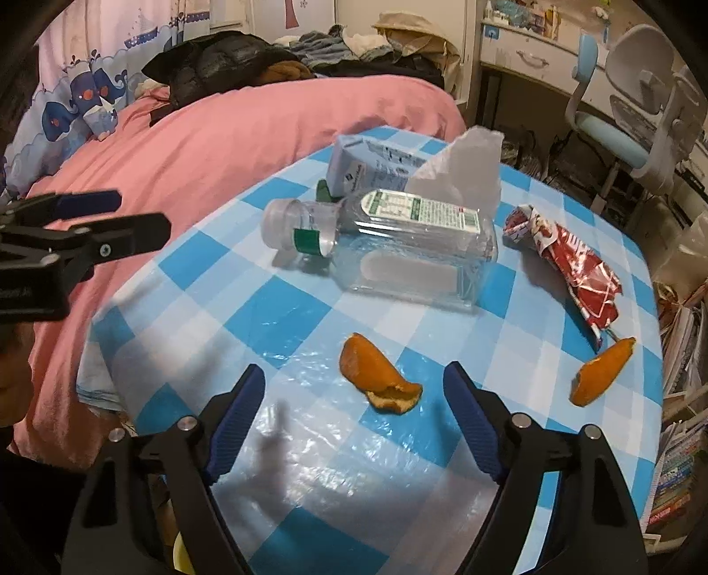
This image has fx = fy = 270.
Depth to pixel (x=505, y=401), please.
About 13.8 cm
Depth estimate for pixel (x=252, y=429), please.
About 13.0 cm
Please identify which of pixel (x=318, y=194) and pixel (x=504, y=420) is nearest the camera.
Pixel (x=504, y=420)
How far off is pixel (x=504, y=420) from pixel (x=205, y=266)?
About 22.9 cm
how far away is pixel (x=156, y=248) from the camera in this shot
About 9.9 cm
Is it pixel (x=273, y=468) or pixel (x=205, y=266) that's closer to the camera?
Pixel (x=273, y=468)
